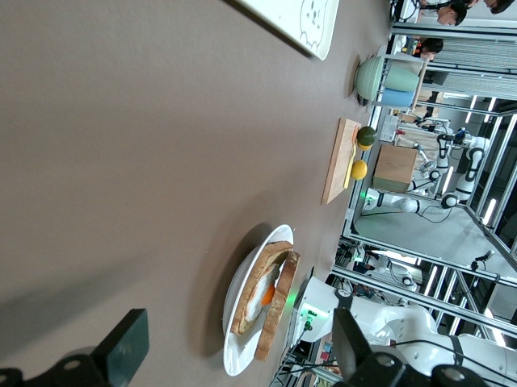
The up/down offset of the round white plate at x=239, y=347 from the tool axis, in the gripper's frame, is 18 centimetres down.
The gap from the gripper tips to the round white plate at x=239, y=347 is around 33 centimetres.
